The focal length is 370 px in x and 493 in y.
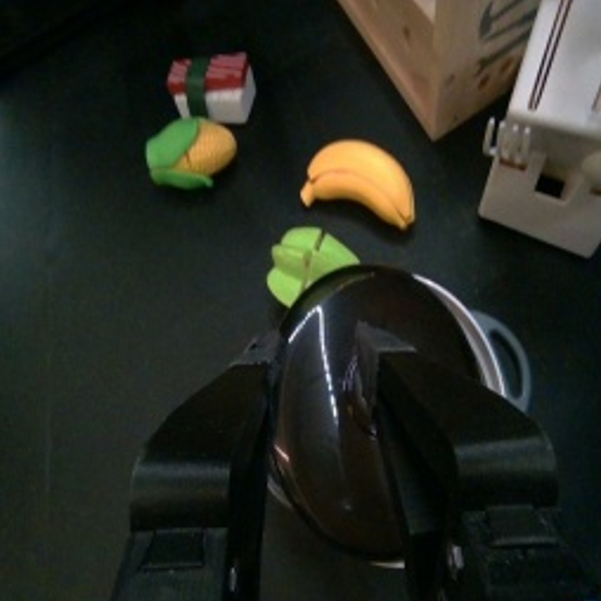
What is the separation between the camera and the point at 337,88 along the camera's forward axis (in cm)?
34.3

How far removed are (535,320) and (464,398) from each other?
0.183 metres

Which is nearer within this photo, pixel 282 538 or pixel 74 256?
pixel 282 538

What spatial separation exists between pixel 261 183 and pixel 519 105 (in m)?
0.196

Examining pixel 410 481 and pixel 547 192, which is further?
pixel 547 192

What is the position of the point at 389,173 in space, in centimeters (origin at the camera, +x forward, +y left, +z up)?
(26.7, -6.4, 6.8)

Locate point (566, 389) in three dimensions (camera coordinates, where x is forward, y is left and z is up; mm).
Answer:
(216, -157, -39)

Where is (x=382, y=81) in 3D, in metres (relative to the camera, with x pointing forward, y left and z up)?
(0.333, -0.074, 0.148)

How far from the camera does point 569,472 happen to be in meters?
0.201

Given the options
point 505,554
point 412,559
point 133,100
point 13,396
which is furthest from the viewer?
point 133,100

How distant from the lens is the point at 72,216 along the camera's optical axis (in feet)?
1.183

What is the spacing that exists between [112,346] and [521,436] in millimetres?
295

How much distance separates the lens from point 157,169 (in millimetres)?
315

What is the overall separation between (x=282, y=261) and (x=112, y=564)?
18.3cm

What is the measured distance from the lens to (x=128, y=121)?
0.393m

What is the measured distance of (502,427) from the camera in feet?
0.251

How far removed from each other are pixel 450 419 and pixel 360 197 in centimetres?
21.1

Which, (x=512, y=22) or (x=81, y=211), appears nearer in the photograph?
(x=512, y=22)

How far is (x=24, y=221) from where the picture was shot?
0.375 metres

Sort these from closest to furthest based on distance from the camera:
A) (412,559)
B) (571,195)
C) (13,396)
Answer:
(412,559) < (571,195) < (13,396)

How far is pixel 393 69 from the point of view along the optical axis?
31.8cm

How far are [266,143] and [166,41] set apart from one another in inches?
7.79

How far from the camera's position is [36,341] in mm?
315
